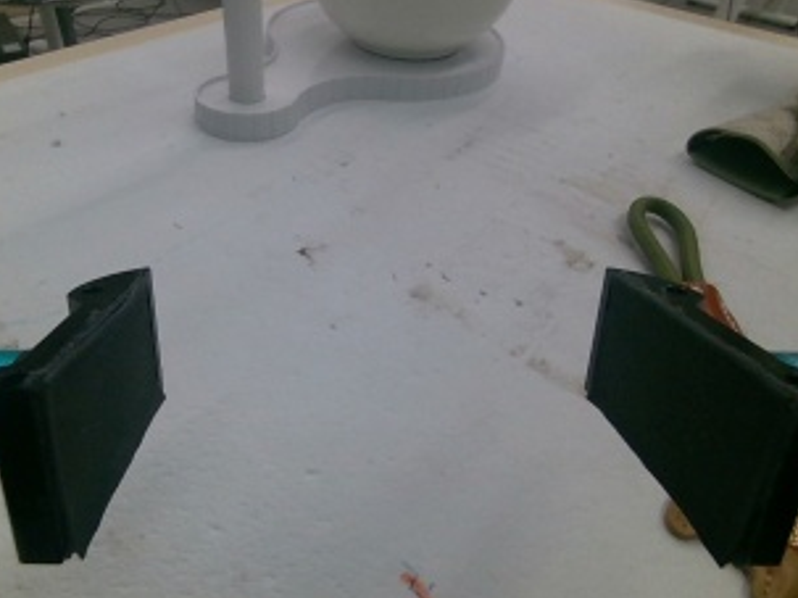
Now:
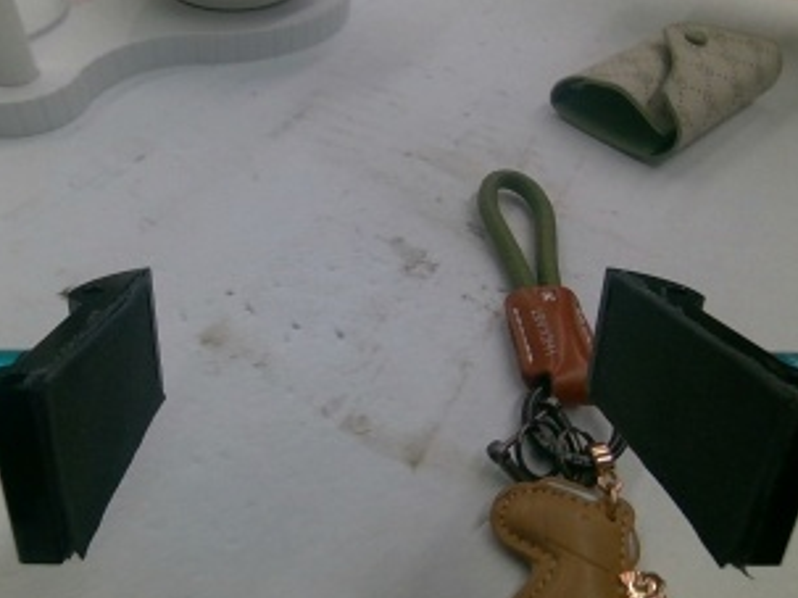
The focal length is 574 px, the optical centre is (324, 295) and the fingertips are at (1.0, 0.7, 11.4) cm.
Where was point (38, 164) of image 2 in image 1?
[266, 161]
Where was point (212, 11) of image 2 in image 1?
[392, 60]
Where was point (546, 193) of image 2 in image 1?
[688, 218]
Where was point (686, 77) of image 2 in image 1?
out of view
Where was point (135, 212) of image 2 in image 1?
[346, 201]
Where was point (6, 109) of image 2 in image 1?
[245, 118]
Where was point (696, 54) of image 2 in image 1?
out of view
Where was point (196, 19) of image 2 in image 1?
[380, 65]
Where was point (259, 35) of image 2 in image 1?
[432, 81]
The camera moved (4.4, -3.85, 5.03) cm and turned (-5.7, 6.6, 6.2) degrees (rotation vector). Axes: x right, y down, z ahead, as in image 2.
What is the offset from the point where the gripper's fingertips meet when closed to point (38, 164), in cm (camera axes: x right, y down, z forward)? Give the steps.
Same point in image 1: (266, 161)
Lens distortion: small
With the camera's turn undone = (266, 161) rotated by (5.7, -6.6, -6.2) degrees = (177, 107)
Disparity in x = 177 - 38 = 139 px
Pixels from centre = 177 - 324 = -147 px
Depth = (focal length × move right - pixels from centre × move ahead) / disparity = (574 × 4.4 - (-147) × 5.03) / 139 = (2525.6 - (-739.41)) / 139 = 3265.01 / 139 = 23.5 cm
Right of the camera = (x - centre x) × depth / focal length = (38 - 324) × 23.5 / 574 = -11.7 cm
Down from the camera = (y - centre y) × depth / focal length = (164 - 295) × 23.5 / 574 = -5.4 cm
Offset = (right, down, depth) - fingertips = (-11.7, -5.4, 23.5) - (1.0, 0.7, 11.4) = (-12.7, -6.1, 12.1) cm
Between the fingers? no
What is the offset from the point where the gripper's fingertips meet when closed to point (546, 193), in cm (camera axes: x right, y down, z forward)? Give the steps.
Same point in image 1: (688, 218)
Lens distortion: small
With the camera's turn undone = (688, 218) rotated by (5.7, -6.6, -6.2) degrees = (595, 132)
Disparity in y = 132 - 193 = -61 px
Pixels from centre = 132 - 295 = -163 px
Depth = (focal length × move down - pixels from centre × move ahead) / disparity = (574 × (-3.85) - (-163) × 5.03) / (-61) = (-2209.9 - (-819.89)) / (-61) = -1390.01 / (-61) = 22.8 cm
Right of the camera = (x - centre x) × depth / focal length = (546 - 324) × 22.8 / 574 = 8.8 cm
Down from the camera = (y - centre y) × depth / focal length = (193 - 295) × 22.8 / 574 = -4.1 cm
Offset = (right, down, depth) - fingertips = (8.8, -4.1, 22.8) - (1.0, 0.7, 11.4) = (7.8, -4.8, 11.4) cm
Between the fingers? no
